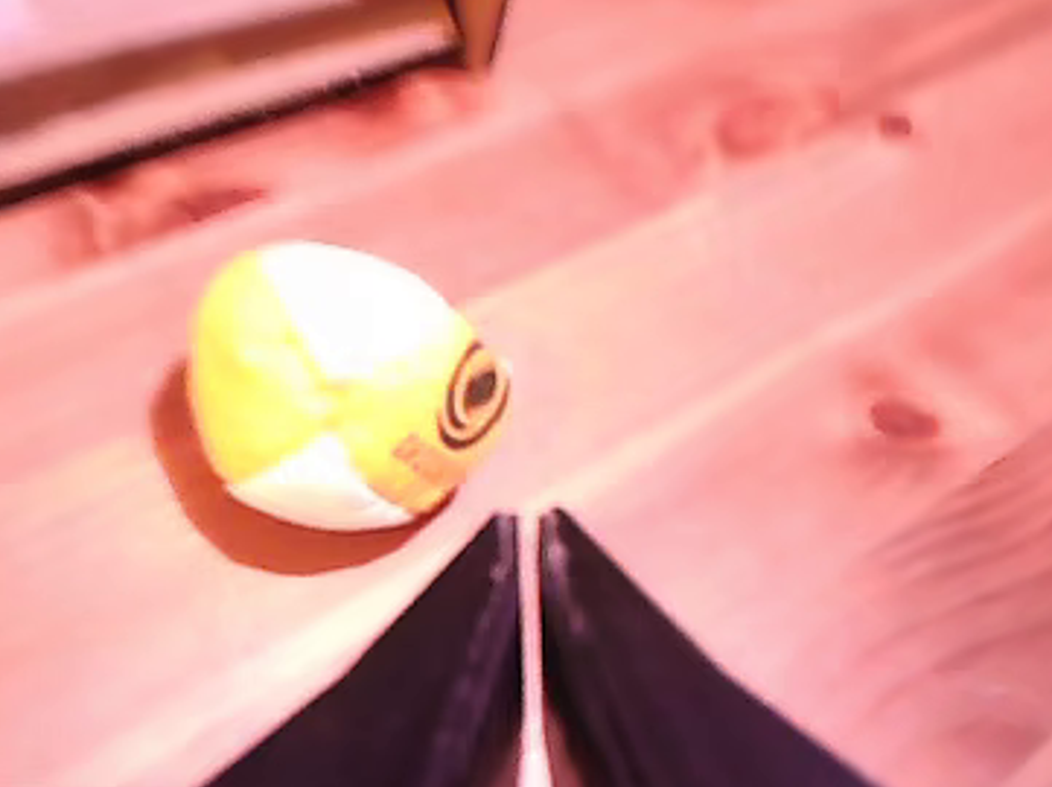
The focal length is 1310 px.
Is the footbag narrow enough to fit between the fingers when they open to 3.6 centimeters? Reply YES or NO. NO
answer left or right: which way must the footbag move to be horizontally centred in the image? right
